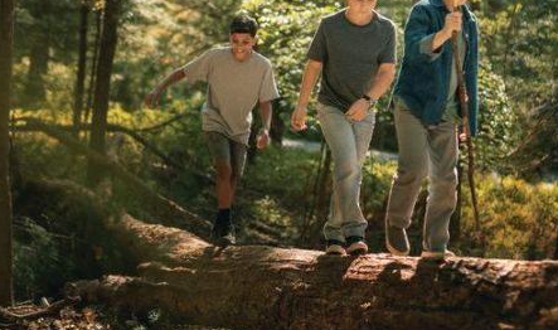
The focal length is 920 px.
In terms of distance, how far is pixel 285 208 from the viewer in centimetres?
1588

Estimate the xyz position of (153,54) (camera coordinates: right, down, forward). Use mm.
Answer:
(-2913, -2547, 21030)

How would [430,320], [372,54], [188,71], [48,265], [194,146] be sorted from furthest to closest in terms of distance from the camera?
[194,146] → [48,265] → [188,71] → [372,54] → [430,320]

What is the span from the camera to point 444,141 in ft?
19.6

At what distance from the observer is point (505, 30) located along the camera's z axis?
17017 mm

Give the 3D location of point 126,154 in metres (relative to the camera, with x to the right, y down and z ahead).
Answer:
(-2.77, -0.20, 16.55)

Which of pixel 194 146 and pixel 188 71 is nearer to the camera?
pixel 188 71

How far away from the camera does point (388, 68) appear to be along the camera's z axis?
634 cm

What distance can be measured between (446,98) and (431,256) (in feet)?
3.41

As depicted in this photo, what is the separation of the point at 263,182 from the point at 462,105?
11.1 metres

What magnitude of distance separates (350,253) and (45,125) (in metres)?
8.96

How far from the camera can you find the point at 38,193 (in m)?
11.7

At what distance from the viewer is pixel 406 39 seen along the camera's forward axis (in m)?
5.85

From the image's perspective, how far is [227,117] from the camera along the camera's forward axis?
808 cm

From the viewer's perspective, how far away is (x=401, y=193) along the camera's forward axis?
6285 mm

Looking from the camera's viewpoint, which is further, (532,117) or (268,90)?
(532,117)

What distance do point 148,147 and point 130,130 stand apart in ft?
2.47

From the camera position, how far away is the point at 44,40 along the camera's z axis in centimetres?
1997

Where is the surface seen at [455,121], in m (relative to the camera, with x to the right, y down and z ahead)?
(1.14, -0.28, 6.00)

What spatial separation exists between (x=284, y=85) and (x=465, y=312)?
7.93 metres

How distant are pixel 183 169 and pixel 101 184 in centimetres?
231

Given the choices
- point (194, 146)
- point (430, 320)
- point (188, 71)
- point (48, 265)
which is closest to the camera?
point (430, 320)

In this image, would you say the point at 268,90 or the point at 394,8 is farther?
the point at 394,8
